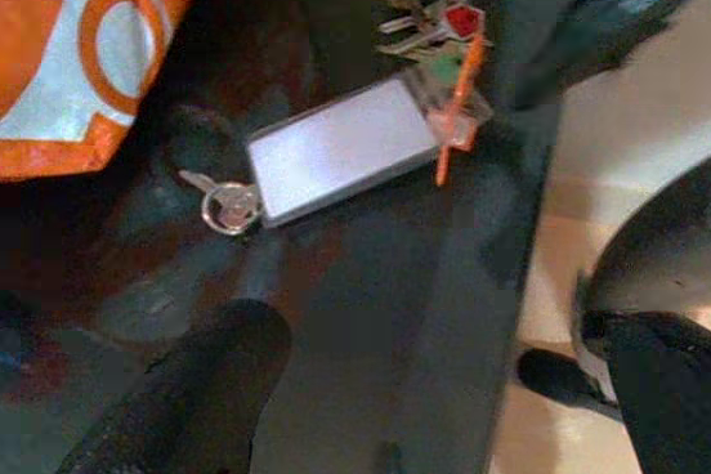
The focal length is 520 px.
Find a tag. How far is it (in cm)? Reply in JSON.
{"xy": [347, 147], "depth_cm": 24.0}
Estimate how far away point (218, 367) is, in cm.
7.2
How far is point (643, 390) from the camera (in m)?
0.088
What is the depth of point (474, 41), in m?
0.237
